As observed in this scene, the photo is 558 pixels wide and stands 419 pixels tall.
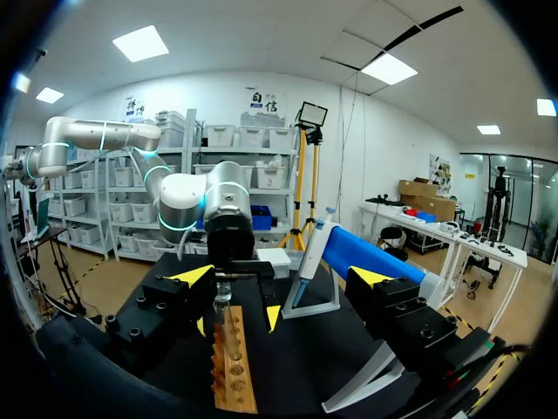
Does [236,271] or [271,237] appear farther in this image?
[271,237]

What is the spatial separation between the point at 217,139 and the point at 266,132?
53.9 cm

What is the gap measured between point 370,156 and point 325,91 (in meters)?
1.275

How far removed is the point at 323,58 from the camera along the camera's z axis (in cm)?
172.2

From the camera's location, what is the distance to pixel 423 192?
8.699ft

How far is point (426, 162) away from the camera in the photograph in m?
3.064

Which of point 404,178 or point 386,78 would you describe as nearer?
point 386,78

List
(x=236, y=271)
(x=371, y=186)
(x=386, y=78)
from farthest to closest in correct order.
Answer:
(x=371, y=186) → (x=386, y=78) → (x=236, y=271)

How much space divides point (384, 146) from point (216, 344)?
3.378 meters

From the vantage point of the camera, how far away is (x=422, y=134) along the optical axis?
2940 mm

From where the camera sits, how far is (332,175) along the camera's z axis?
2.587m

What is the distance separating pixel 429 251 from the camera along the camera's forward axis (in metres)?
2.423

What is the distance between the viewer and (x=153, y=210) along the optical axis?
174.8 centimetres

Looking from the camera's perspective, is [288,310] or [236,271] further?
[288,310]

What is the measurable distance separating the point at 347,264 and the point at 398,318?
0.753ft

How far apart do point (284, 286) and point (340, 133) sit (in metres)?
2.523

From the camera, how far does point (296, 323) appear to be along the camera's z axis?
1.293 ft

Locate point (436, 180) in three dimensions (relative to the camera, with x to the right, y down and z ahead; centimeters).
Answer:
(358.5, -55.5, 316.8)

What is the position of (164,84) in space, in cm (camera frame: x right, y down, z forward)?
(-175.1, -176.7, 185.9)

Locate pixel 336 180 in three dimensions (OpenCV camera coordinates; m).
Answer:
(0.793, -0.349, 2.613)

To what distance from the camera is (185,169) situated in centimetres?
167.9

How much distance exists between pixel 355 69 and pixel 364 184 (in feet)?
5.831

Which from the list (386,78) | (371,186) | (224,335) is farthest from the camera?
(371,186)
